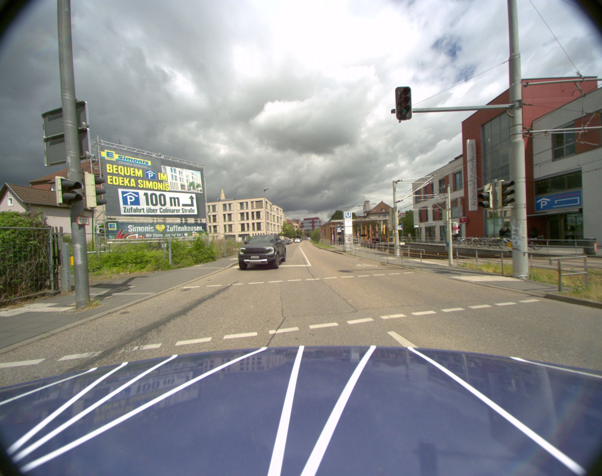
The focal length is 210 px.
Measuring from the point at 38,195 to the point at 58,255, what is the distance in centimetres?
2003

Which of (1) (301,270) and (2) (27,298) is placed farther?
(1) (301,270)

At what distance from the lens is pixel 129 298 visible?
20.6ft

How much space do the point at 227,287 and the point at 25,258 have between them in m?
5.22

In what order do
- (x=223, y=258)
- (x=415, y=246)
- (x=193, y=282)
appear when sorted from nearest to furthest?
(x=193, y=282)
(x=223, y=258)
(x=415, y=246)

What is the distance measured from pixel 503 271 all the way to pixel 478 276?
0.79 m

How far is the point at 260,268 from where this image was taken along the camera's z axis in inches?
473

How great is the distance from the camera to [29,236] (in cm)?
580

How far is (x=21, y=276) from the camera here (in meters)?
5.80

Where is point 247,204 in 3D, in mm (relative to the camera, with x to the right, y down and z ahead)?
(-17136, -11199, 66171)

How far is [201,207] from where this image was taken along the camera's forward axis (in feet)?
54.4

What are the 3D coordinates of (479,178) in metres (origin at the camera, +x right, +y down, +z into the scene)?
(21.98, -7.64, 26.21)

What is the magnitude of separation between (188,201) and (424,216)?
1613 inches

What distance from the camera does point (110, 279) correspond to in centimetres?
937

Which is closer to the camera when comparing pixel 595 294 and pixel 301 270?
pixel 595 294

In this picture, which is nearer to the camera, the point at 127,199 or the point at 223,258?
the point at 127,199

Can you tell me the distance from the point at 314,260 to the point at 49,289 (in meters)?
12.8

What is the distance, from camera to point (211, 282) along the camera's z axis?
847cm

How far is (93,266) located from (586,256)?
1119 inches

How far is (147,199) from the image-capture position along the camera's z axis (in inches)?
541

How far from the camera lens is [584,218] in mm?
17354

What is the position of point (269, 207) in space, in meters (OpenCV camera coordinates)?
(-10.73, -10.83, 69.33)

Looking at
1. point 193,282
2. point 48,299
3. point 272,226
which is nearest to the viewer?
point 48,299
